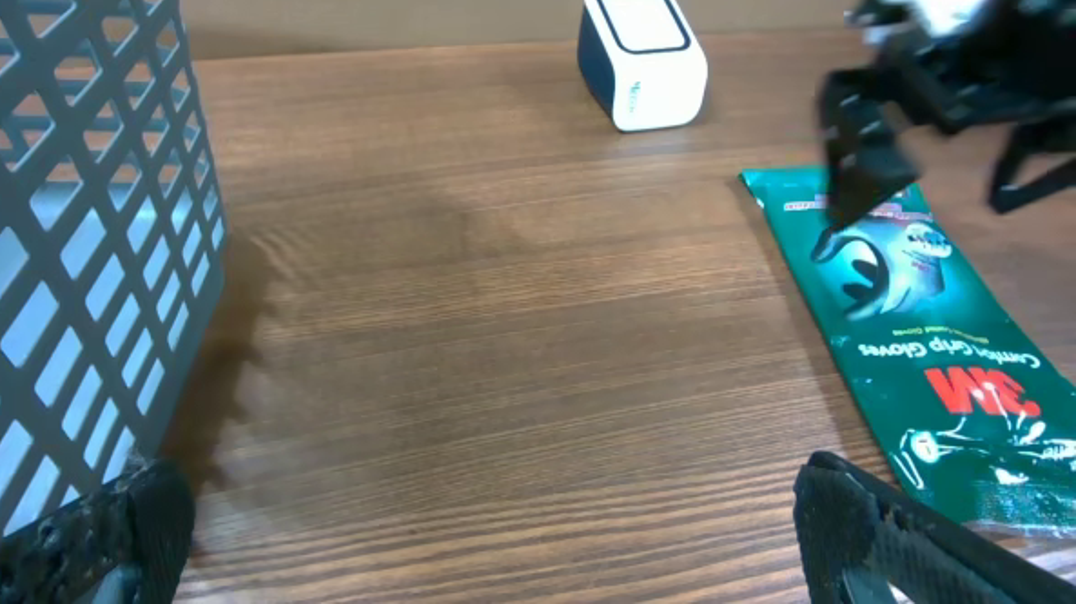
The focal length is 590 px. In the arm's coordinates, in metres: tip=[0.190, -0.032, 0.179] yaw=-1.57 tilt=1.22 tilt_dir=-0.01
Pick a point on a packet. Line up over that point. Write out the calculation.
Packet: pixel (964, 398)
Where the gripper would land: below the image
Gap right in the image ≈ 0.279 m
Gap up in the image ≈ 0.144 m
Image right, in the arm's axes = (cos(yaw), sin(yaw)) = (cos(-1.57), sin(-1.57)) = (0.001, -1.000)
Image up, in the arm's axes = (-sin(yaw), cos(yaw)) = (1.000, 0.001)
Move = gap right * image right + gap up * image up = 0.279 * (0.001, -1.000) + 0.144 * (1.000, 0.001) = (0.144, -0.279) m
New position = tip + move = (0.190, -0.032) + (0.144, -0.279) = (0.334, -0.311) m
Length of the move = sqrt(0.144^2 + (-0.279)^2) = 0.314 m
Already lined up (within 0.02 m)? 0.314 >= 0.02, so no
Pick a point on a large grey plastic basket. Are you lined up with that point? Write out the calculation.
Large grey plastic basket: pixel (69, 224)
Where the gripper would land: below the image
Gap right in the image ≈ -0.140 m
Gap up in the image ≈ 0.105 m
Image right, in the arm's axes = (cos(yaw), sin(yaw)) = (cos(-1.57), sin(-1.57)) = (0.001, -1.000)
Image up, in the arm's axes = (-sin(yaw), cos(yaw)) = (1.000, 0.001)
Move = gap right * image right + gap up * image up = -0.140 * (0.001, -1.000) + 0.105 * (1.000, 0.001) = (0.105, 0.140) m
New position = tip + move = (0.190, -0.032) + (0.105, 0.140) = (0.295, 0.108) m
Length of the move = sqrt(0.105^2 + 0.140^2) = 0.175 m
Lined up (within 0.02 m)? 0.175 >= 0.02, so no
